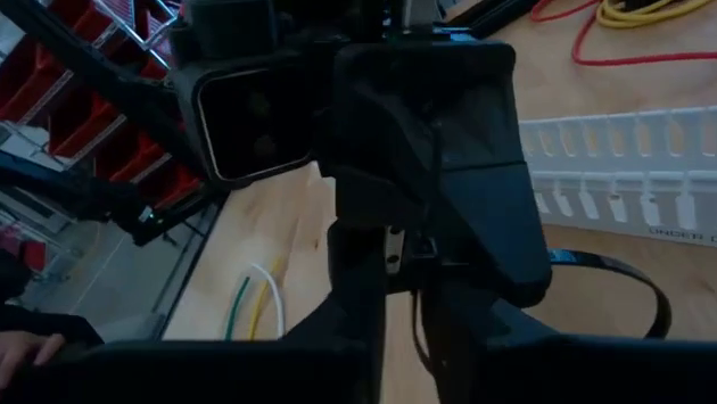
Of point (x=211, y=156) and the thin black ziptie near (x=664, y=307), which has the smaller depth?
point (x=211, y=156)
Kindly provide the distance between point (x=173, y=257) and the thin black ziptie near (x=664, y=307). (Unit: centimetres)
278.6
What depth does the camera see point (x=173, y=257) at in centimetres?
254.6
Which is closer to the camera if you compare point (x=240, y=262) and point (x=461, y=365)?
point (x=461, y=365)
Point (x=235, y=311) is how far from the camera in centimetres?
40.8
I need to know: is point (x=271, y=134) nearer the camera than point (x=600, y=14) is? Write 1 for yes and 0 for no.
1
how far away is point (x=235, y=311) from point (x=600, y=14)
(Unit: centimetres)
48.5
